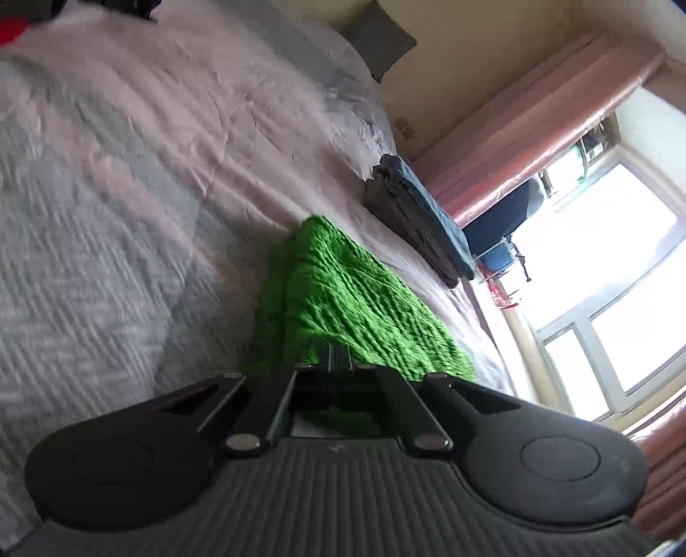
(1) When you look at this picture and think about how far things are from the camera, which would you say is nearer, point (x=395, y=270) or point (x=553, y=127)?
Solution: Point (x=395, y=270).
(2) What's the z-distance of point (x=395, y=107) from the camera? Round it. Don't use digits.
Solution: One hundred ninety-four centimetres.
(3) From the camera, how far is point (x=434, y=127)? Round it. Don't use digits.
Solution: Two hundred five centimetres.
(4) Of the two, point (x=550, y=489) and point (x=524, y=291), which one is farther back?
Solution: Point (x=524, y=291).
(5) How far is point (x=594, y=195) from me, looking through this camera? Round it. Don't use digits.
Solution: One hundred eighty-six centimetres.
(6) What distance is there between point (x=594, y=195) and point (x=395, y=270)? Round it. Don't use digits.
Solution: Two hundred thirty-nine centimetres.
(7) how far between point (x=524, y=291) and point (x=434, y=127)
Round it. Don't use digits.
Solution: One hundred thirty-three centimetres.
